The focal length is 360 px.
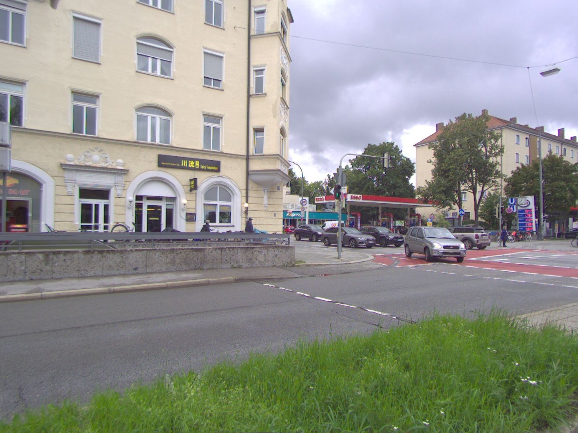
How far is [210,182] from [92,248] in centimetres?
1106

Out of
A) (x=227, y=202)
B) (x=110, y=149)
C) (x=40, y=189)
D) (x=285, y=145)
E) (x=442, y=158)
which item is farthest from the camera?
(x=442, y=158)

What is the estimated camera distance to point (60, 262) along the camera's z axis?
8.92m

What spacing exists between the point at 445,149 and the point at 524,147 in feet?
90.6

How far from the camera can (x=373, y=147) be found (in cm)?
7603

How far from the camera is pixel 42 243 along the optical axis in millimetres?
8953

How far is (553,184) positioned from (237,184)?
47.0 meters

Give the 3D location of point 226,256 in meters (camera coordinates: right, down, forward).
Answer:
(-2.06, 1.26, 11.55)

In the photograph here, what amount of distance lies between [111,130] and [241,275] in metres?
10.7

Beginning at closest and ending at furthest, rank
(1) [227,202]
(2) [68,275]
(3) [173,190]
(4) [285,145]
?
(2) [68,275] → (3) [173,190] → (1) [227,202] → (4) [285,145]

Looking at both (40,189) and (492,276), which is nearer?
(492,276)

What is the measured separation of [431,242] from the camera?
16.1m

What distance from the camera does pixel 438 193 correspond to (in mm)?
39061

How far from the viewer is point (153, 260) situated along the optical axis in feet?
33.6

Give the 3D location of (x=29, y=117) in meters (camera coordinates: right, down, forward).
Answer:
(-11.57, -4.26, 15.25)

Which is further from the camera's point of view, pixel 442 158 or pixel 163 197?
pixel 442 158

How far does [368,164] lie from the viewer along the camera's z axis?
7830cm

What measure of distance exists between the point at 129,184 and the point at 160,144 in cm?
261

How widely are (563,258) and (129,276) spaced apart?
1830 centimetres

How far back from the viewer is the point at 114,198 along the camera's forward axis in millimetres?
17181

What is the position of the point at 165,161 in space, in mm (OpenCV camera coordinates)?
(-6566, -2813, 18513)

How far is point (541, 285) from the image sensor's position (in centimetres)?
931

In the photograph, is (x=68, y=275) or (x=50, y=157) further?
(x=50, y=157)
